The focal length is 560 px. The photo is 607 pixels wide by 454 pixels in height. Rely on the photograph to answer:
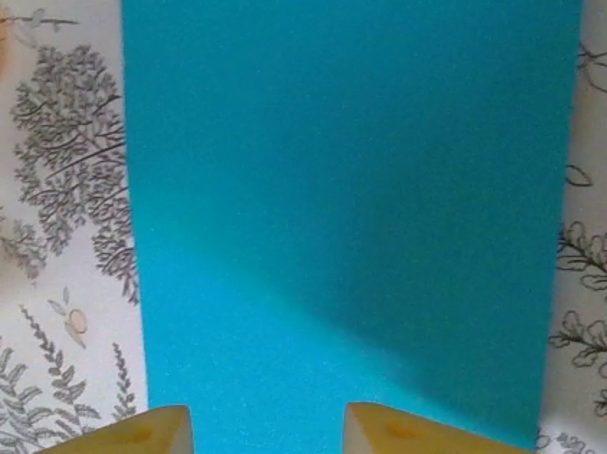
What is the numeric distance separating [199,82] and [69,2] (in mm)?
48

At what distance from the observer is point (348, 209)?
114mm

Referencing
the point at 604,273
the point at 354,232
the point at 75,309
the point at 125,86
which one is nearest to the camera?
the point at 604,273

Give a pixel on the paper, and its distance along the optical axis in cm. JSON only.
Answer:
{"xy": [358, 132], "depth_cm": 11.0}

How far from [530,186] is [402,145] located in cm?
2.3

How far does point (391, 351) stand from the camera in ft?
0.378

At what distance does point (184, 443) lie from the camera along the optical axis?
0.086 m

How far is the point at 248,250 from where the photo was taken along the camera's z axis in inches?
5.05

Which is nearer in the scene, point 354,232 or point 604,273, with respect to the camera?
point 604,273

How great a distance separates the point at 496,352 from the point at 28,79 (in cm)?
14.0

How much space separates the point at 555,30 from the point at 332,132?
0.138ft

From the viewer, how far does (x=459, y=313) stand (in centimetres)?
10.7

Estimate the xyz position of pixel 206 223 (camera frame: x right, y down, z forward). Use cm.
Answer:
(-2.3, -0.1, 13.2)

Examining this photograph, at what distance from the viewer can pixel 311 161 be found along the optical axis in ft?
0.380

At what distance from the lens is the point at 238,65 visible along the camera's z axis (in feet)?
0.393

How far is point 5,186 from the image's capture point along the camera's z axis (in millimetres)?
168

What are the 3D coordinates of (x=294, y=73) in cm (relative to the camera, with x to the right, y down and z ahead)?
(-0.2, -3.1, 11.4)

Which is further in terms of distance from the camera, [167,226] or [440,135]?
[167,226]
